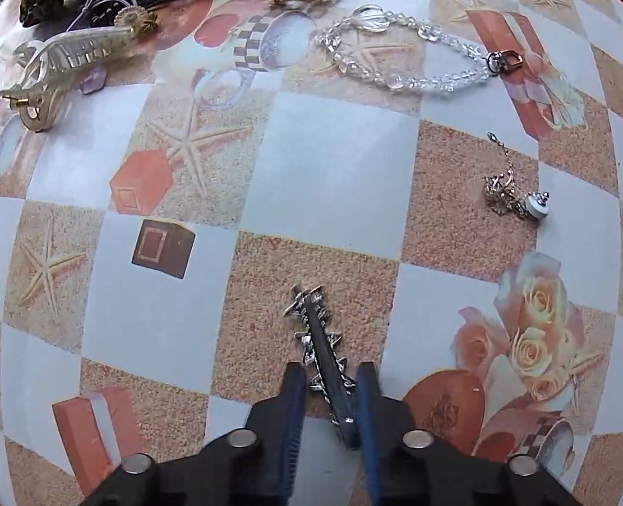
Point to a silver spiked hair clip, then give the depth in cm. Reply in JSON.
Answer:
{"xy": [313, 326], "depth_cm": 12.6}

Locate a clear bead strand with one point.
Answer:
(406, 51)

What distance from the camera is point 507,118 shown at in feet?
0.469

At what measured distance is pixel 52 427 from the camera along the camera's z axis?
119mm

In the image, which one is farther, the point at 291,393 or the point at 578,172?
the point at 578,172

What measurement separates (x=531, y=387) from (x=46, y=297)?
22.9cm

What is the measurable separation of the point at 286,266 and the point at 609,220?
0.172 m

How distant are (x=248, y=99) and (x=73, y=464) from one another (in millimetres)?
194

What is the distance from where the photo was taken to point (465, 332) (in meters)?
0.128

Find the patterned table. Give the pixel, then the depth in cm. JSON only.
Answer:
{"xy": [327, 141], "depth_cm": 13.9}

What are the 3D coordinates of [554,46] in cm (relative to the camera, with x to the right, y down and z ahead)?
(15.4, -14.1, 15.4)

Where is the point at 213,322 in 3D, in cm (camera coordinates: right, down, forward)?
(-3.8, 2.6, 12.8)

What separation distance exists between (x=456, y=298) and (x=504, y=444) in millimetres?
73

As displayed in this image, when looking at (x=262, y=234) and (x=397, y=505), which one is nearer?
(x=397, y=505)

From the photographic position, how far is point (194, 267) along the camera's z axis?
0.131 m

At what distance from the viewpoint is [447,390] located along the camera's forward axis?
12.4 cm

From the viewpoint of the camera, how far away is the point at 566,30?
0.517 feet

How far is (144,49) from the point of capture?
0.148 meters

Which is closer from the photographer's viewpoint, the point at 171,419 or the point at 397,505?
the point at 397,505

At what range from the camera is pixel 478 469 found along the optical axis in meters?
0.062
